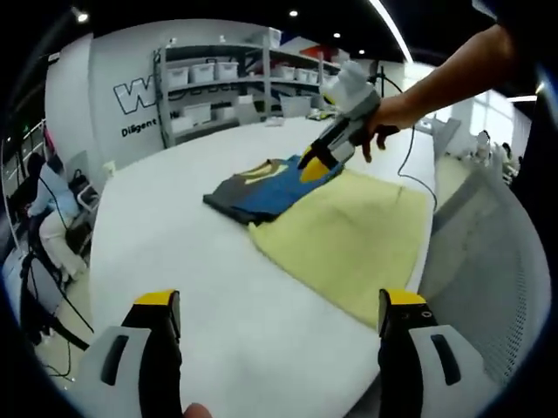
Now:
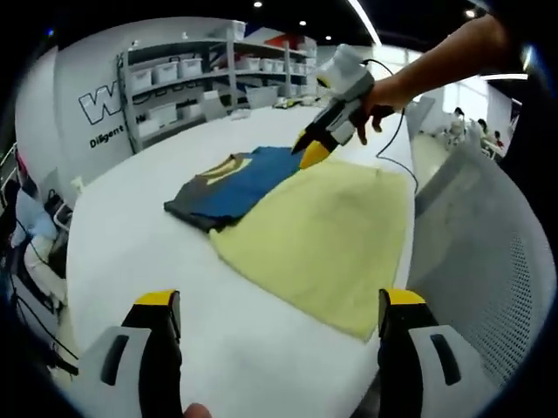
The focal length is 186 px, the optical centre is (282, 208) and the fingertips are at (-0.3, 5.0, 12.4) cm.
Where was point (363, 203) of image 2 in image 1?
[385, 215]
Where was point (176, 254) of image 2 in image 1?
[214, 242]
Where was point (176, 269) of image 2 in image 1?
[211, 258]
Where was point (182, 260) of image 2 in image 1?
[219, 248]
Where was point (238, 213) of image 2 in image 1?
[276, 211]
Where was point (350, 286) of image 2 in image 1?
[369, 285]
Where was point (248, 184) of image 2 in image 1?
[284, 187]
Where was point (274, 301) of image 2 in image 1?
[304, 292]
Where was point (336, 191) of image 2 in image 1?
[362, 202]
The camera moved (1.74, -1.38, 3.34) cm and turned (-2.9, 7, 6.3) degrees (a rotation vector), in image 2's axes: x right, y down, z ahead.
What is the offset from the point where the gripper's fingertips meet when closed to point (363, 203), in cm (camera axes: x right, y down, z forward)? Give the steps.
Same point in image 1: (385, 215)
Lens distortion: too large to triangulate
Estimated depth ≈ 30.2 cm
Right of the camera ≈ 14.0 cm
Down from the camera ≈ -0.9 cm
Offset = (right, down, depth) − fingertips = (14.0, -0.9, 30.2) − (-0.3, 5.0, 12.4) = (14.3, -5.9, 17.8) cm
Between the fingers? no
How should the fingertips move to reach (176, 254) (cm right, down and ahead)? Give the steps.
Same point in image 1: (214, 242)
Lens distortion: too large to triangulate
Estimated depth ≈ 23.0 cm
Right of the camera ≈ -15.3 cm
Down from the camera ≈ 6.6 cm
Offset = (right, down, depth) − fingertips = (-15.3, 6.6, 23.0) − (-0.3, 5.0, 12.4) = (-15.0, 1.6, 10.6) cm
Between the fingers? no
